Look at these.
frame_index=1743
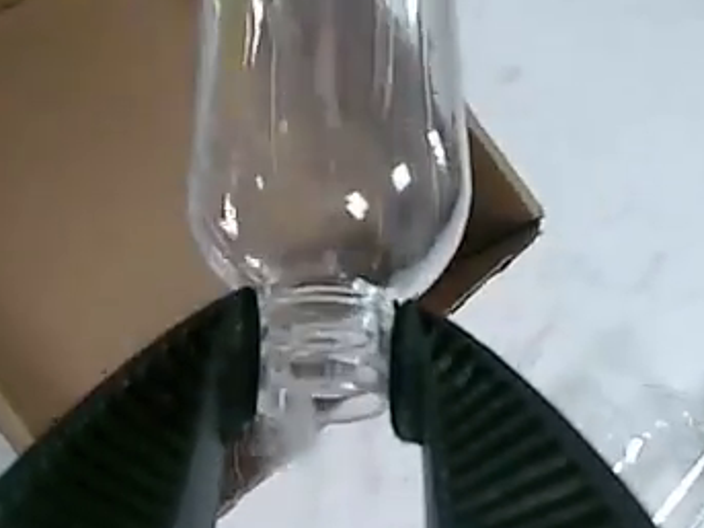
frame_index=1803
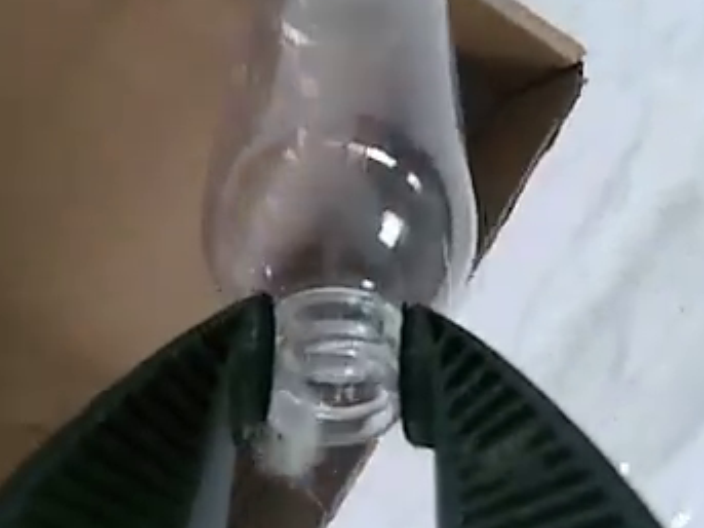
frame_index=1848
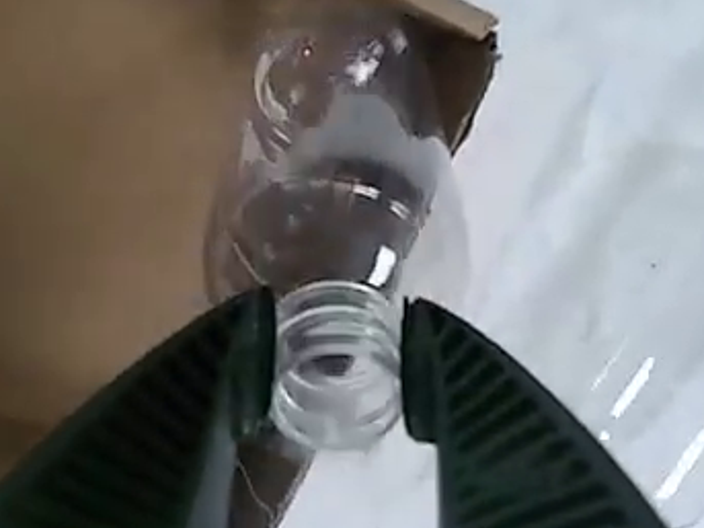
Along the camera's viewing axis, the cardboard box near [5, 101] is 23.0cm out.
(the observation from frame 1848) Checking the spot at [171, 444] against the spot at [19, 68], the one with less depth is the spot at [171, 444].
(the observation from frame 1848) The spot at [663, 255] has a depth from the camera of 23.8cm.
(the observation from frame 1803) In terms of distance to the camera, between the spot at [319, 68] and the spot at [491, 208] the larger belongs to the spot at [491, 208].
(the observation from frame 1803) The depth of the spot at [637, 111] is 24.9cm.
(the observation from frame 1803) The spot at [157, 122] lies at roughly 24.8cm from the camera.
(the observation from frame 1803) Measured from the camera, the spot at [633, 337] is 26.2cm away.
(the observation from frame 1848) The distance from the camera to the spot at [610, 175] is 23.3cm.
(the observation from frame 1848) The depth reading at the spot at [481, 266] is 24.0cm.
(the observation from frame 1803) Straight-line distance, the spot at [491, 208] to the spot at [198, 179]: 8.2cm.
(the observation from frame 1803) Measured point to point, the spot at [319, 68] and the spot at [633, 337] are 14.6cm apart.
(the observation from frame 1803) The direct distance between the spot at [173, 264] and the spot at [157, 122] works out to 3.9cm.
